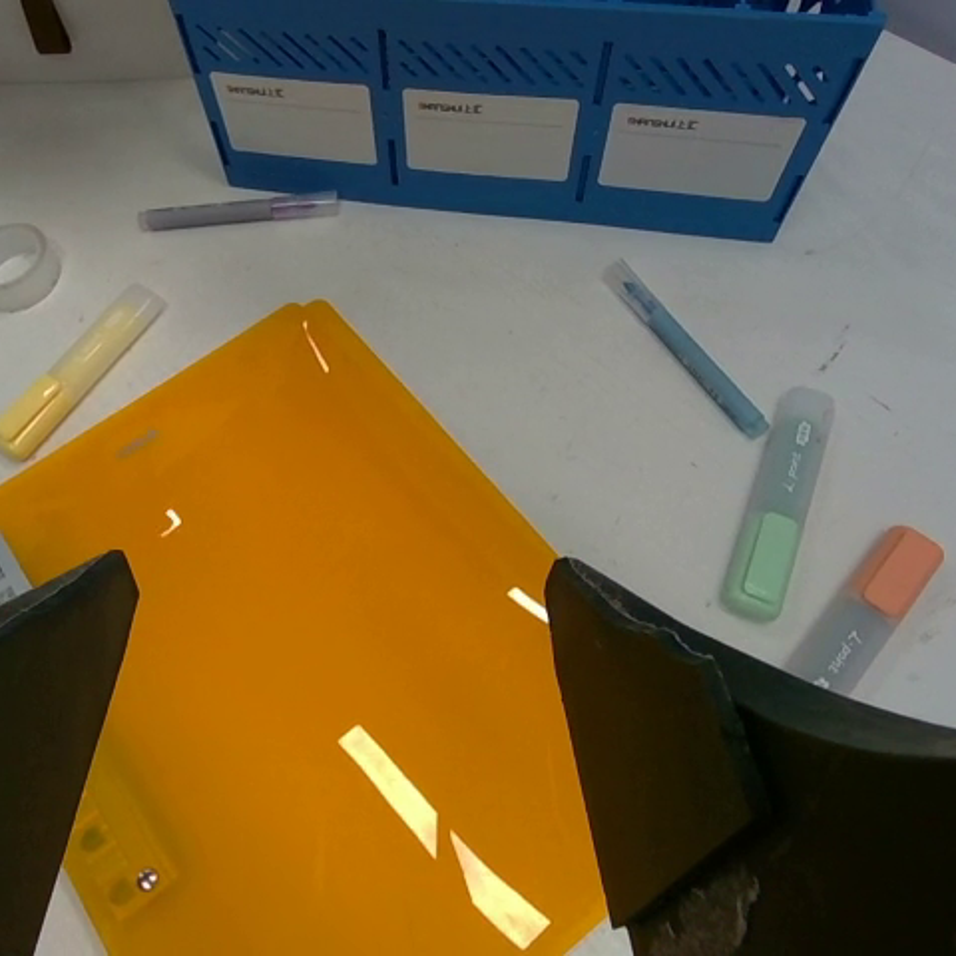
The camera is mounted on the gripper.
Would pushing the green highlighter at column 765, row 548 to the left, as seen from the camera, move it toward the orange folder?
yes
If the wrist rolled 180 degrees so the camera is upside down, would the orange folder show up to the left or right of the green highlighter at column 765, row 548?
right
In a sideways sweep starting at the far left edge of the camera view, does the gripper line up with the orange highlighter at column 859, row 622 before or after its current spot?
after
